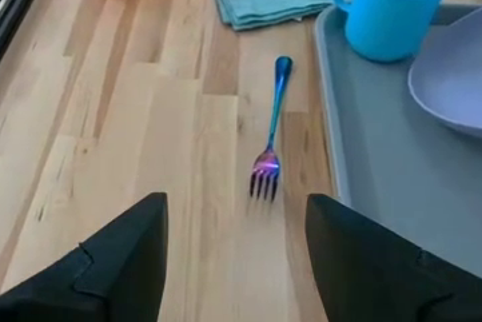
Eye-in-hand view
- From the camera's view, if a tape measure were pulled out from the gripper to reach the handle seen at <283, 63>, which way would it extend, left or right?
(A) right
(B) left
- A
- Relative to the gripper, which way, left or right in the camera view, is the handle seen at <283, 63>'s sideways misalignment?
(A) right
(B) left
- A
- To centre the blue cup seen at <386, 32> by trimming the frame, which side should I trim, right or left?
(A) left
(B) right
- A
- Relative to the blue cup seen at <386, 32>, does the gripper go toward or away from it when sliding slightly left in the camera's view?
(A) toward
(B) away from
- B
